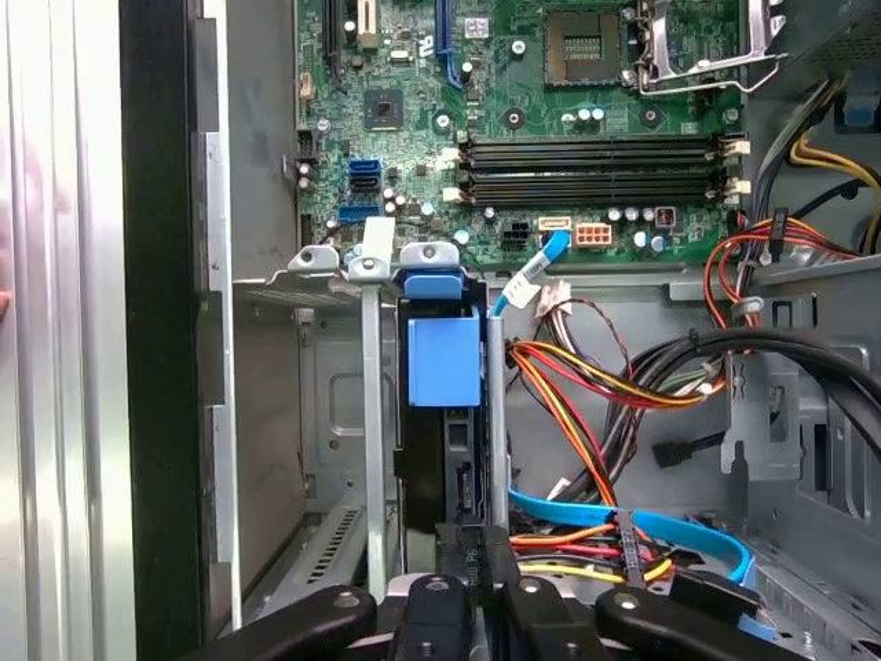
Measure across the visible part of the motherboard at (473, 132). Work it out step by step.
Real size ~ 24.1 cm
Opposite edges: (298, 132), (737, 132)
Size in pixels = 737 - 298 = 439 px
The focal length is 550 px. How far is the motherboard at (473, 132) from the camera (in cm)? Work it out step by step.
Depth = focal length * real size / size in pixels = 550 * 24.1 / 439 = 30.2 cm
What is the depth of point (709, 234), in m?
0.299
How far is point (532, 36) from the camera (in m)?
0.299
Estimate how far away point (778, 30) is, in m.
0.270
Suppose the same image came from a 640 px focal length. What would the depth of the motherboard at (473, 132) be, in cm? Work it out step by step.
Depth = focal length * real size / size in pixels = 640 * 24.1 / 439 = 35.1 cm
